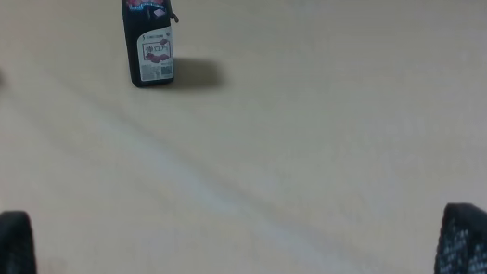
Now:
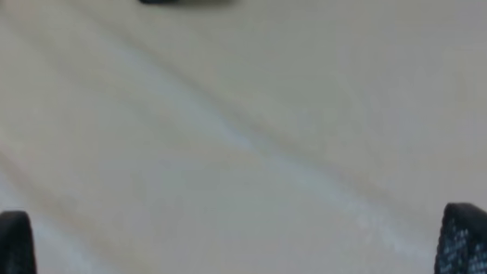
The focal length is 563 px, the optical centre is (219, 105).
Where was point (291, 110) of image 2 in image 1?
[277, 179]
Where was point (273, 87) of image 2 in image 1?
[259, 159]
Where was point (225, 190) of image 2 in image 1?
[214, 255]
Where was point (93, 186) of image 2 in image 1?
[84, 251]
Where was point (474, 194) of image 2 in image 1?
hidden
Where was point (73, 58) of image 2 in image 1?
[71, 134]
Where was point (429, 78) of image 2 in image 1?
[407, 151]
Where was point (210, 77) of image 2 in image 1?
[200, 150]
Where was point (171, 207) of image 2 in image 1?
[160, 271]
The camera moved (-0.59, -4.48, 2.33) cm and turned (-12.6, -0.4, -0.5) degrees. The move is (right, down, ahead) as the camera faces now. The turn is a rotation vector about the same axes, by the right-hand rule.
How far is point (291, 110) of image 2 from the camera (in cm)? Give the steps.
Match in image 1: (277, 179)
Lens distortion: small
Corrected for the turn = (277, 179) rotated by (12.6, 0.4, 0.5) degrees = (281, 55)
Disparity in y = 55 - 110 = -55 px
Pixels from centre = 55 - 105 = -50 px
Depth = (focal length · move down - pixels from centre · move ahead) / disparity = (563 · (-4.48) - (-50) · 2.33) / (-55) = (-2522.24 - (-116.5)) / (-55) = -2405.74 / (-55) = 43.7 cm
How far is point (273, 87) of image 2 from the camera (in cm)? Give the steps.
Match in image 1: (259, 159)
Lens distortion: small
Corrected for the turn = (259, 159) rotated by (12.6, 0.4, 0.5) degrees = (263, 35)
Disparity in y = 35 - 87 = -52 px
Pixels from centre = 35 - 105 = -70 px
Depth = (focal length · move down - pixels from centre · move ahead) / disparity = (563 · (-4.48) - (-70) · 2.33) / (-52) = (-2522.24 - (-163.1)) / (-52) = -2359.14 / (-52) = 45.4 cm
